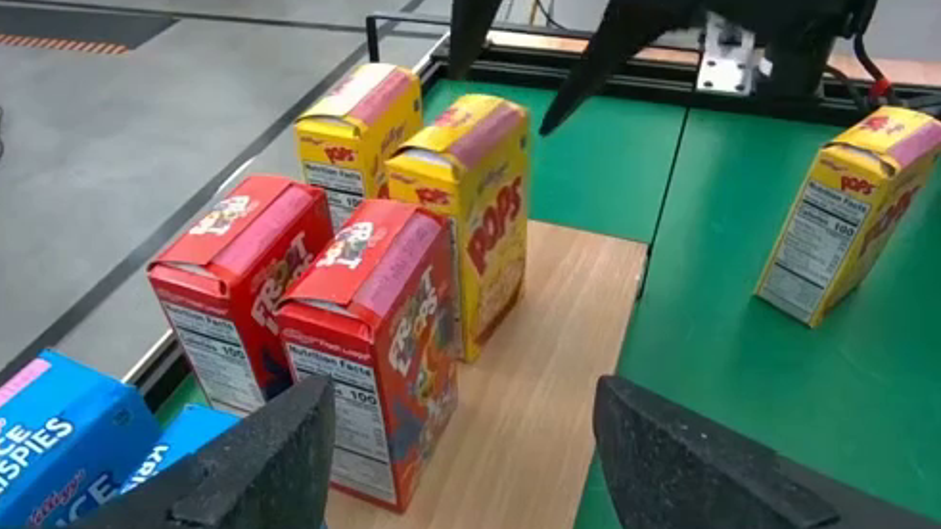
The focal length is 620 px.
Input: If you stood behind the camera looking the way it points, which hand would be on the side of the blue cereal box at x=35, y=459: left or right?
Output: left
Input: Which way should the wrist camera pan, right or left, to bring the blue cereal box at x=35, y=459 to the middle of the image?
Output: left
